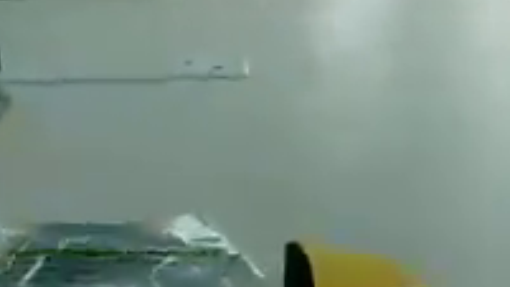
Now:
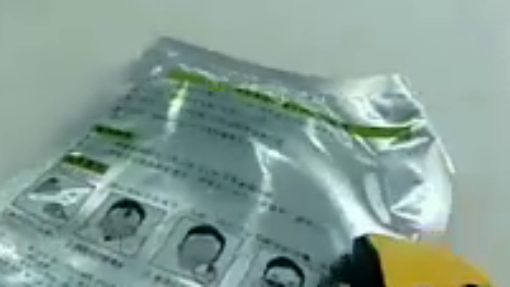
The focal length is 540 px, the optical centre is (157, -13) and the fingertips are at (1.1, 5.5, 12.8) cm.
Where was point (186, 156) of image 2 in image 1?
out of view
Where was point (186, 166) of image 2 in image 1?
out of view
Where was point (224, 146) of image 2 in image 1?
out of view
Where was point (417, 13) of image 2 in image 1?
[206, 153]
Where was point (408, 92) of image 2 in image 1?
[205, 225]
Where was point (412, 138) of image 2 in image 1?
[219, 258]
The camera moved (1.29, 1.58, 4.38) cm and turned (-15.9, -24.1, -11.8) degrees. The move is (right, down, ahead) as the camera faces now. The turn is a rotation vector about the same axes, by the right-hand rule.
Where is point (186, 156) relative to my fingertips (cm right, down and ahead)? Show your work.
Match in image 1: out of view, so can't triangulate
Depth ≈ 13.9 cm
Right of the camera ≈ 0.8 cm
Down from the camera ≈ 4.5 cm
Offset = (right, down, depth) - fingertips = (0.8, 4.5, 13.9) - (1.1, 5.5, 12.8) = (-0.3, -1.0, 1.1) cm
If I closed now, would that point be between the fingertips? maybe
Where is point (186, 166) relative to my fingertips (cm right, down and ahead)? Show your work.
Match in image 1: out of view, so can't triangulate
Depth ≈ 13.6 cm
Right of the camera ≈ 0.8 cm
Down from the camera ≈ 4.7 cm
Offset = (right, down, depth) - fingertips = (0.8, 4.7, 13.6) - (1.1, 5.5, 12.8) = (-0.3, -0.8, 0.8) cm
If I closed now, would that point be between the fingertips? maybe
